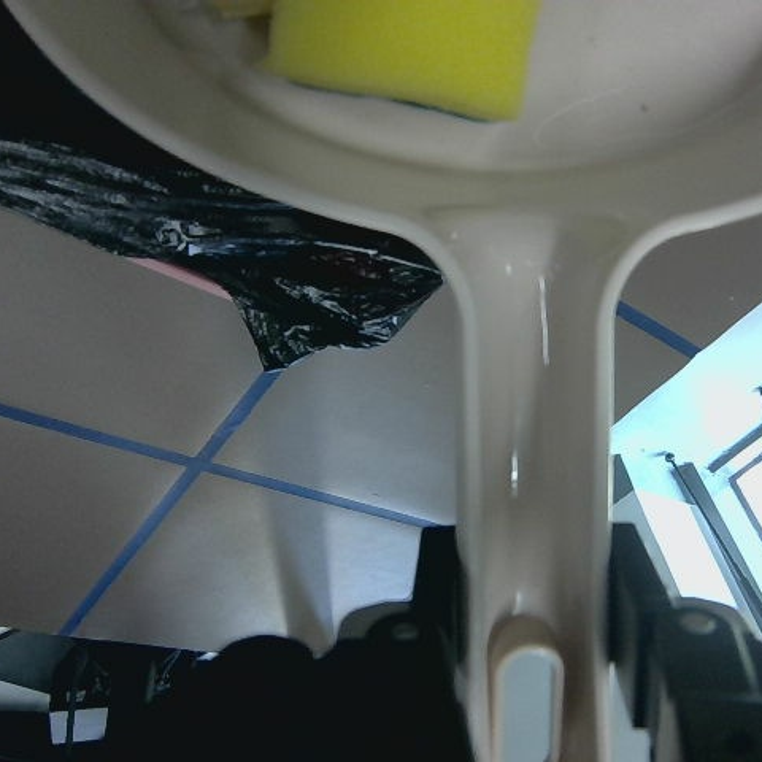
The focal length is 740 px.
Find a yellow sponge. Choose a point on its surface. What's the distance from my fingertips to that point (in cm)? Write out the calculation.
Where the fingertips would meet: at (533, 559), depth ≈ 15.9 cm
Yellow sponge: at (405, 46), depth ≈ 17.0 cm
Ahead = object depth − fingertip depth = 17.0 − 15.9 = 1.1 cm
Right of the fingertips ≈ -2.8 cm
Down from the fingertips ≈ -11.5 cm
Distance = √(ahead² + right² + down²) = √(1.1² + (-2.8)² + (-11.5)²) = 11.9 cm
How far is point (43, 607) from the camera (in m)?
0.549
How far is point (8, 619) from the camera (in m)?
0.551
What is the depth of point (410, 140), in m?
0.191
